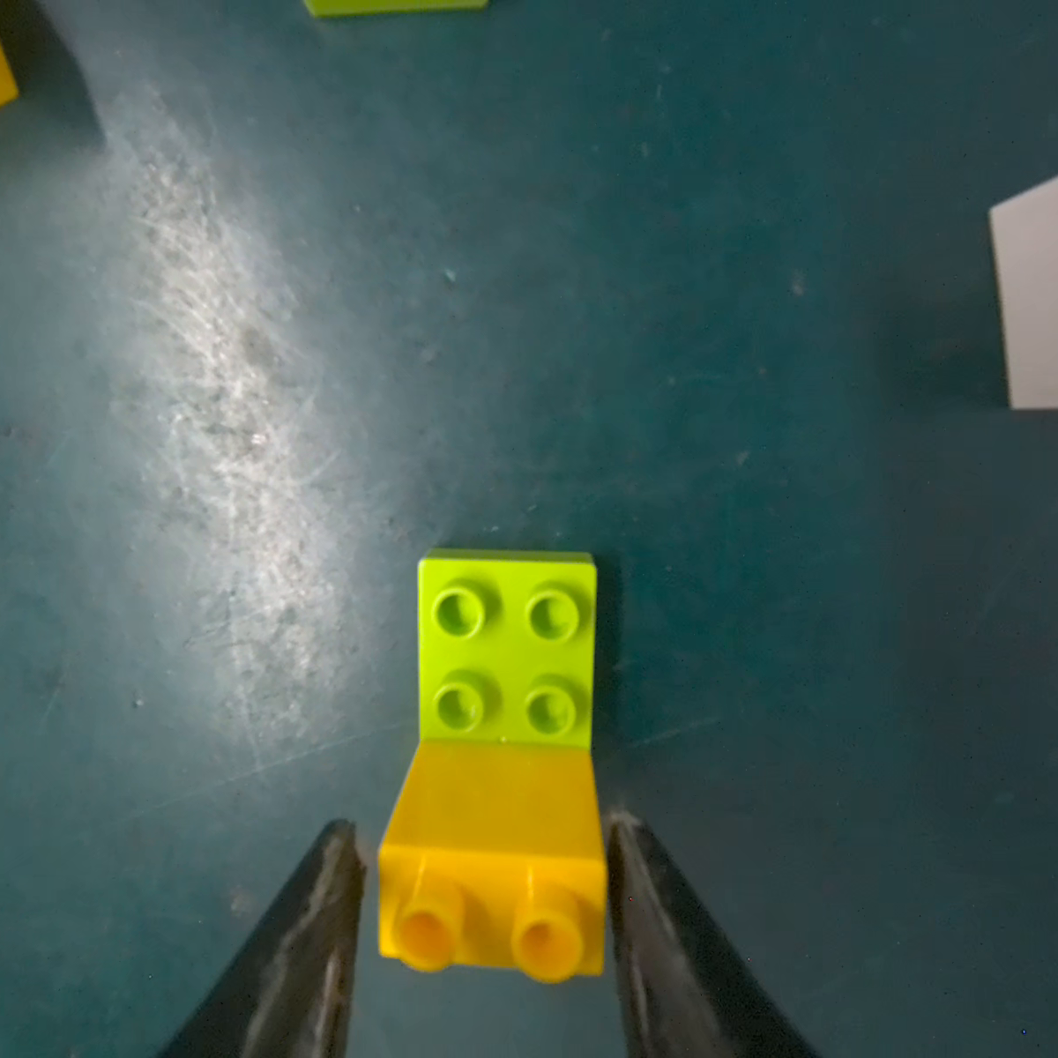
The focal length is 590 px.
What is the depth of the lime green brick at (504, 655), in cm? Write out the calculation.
Real size ≈ 3.2 cm
Edges: (501, 741), (508, 552)
Size in the image = √((508 - 501)² + (741 - 552)²) = 189 px
Depth = focal length · real size / size in the image = 590 · 3.2 / 189 = 10.0 cm
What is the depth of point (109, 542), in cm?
12.2
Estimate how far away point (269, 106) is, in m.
0.110
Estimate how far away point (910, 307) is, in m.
0.106
